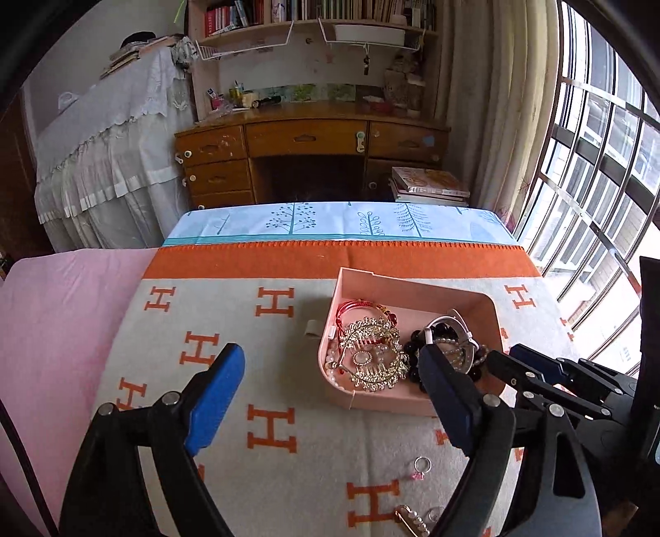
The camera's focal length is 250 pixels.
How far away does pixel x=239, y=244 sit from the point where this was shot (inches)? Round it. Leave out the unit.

15

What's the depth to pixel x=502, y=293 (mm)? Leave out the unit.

302

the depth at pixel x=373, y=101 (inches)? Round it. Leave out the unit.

42

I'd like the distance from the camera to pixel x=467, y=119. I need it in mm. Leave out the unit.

717

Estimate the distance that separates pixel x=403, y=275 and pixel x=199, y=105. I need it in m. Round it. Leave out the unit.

1.34

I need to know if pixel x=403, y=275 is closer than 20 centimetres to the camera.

no

